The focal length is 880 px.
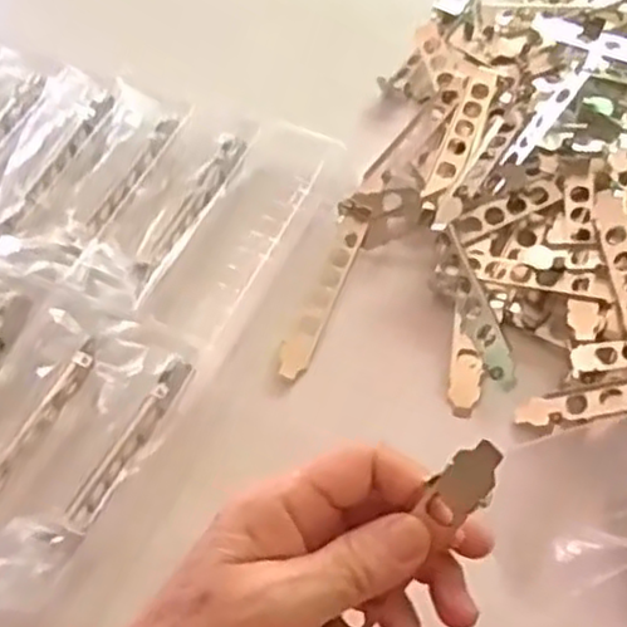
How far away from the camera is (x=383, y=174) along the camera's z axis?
0.587 m

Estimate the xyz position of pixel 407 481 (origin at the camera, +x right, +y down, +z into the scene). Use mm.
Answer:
(36, 65, 334)

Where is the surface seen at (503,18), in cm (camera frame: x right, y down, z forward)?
(13.7, -21.2, 63.1)

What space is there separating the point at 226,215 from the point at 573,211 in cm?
22.4

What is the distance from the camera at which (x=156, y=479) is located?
49.6cm

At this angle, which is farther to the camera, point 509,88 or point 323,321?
point 509,88

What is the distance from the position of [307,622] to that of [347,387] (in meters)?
0.221

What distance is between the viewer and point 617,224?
0.509 meters

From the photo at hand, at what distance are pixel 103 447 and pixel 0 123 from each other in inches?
10.74

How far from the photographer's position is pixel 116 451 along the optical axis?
49.3cm

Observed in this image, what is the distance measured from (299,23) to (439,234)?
32.3cm

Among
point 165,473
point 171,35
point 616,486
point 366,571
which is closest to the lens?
point 366,571

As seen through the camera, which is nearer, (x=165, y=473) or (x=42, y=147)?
(x=165, y=473)

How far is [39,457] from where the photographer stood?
0.494 meters

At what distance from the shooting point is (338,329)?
0.536 m

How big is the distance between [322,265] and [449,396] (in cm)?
11.8

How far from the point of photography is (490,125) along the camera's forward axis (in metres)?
0.588

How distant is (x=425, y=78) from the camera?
24.63 inches

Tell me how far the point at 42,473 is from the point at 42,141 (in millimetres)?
236

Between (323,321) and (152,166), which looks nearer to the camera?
(323,321)

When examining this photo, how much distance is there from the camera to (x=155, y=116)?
61.9cm

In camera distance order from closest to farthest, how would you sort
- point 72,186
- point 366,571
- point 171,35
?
1. point 366,571
2. point 72,186
3. point 171,35

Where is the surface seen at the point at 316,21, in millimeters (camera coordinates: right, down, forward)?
(4, -251, 775)
